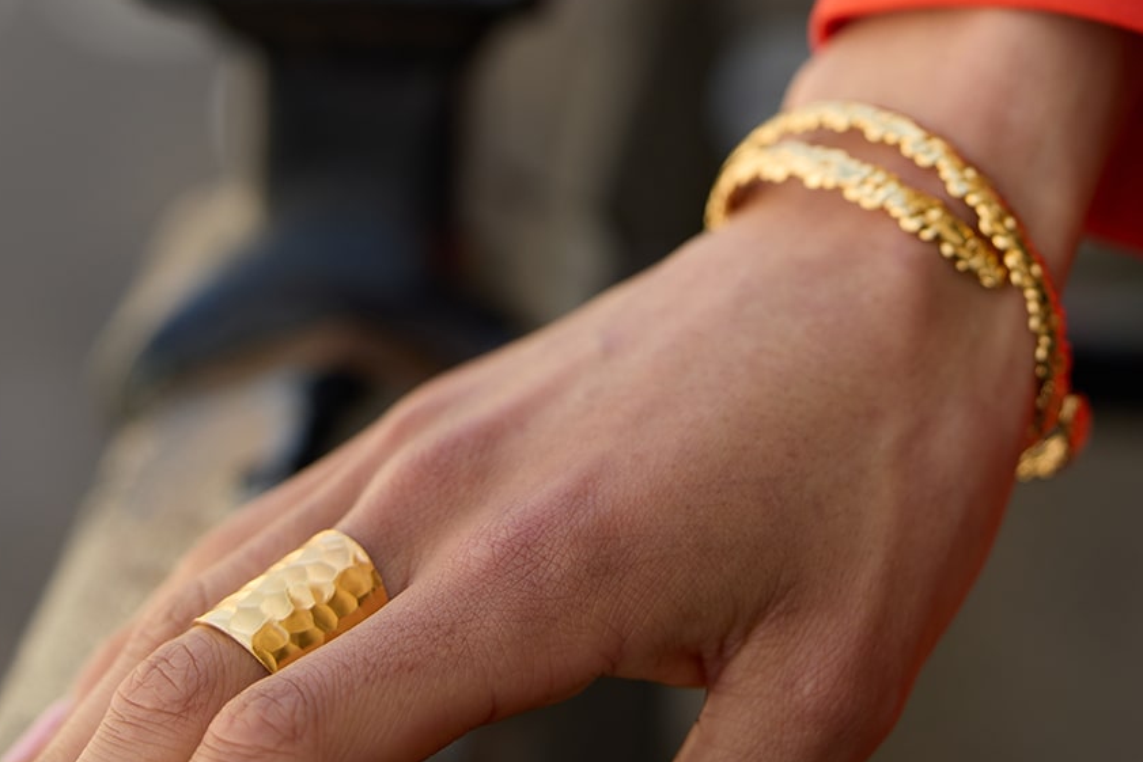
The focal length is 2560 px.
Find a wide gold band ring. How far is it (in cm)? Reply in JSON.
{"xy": [301, 601], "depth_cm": 31.3}
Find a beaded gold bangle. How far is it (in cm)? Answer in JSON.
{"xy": [926, 224], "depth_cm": 34.3}
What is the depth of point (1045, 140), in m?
0.350
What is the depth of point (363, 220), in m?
0.452
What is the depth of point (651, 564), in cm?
31.3
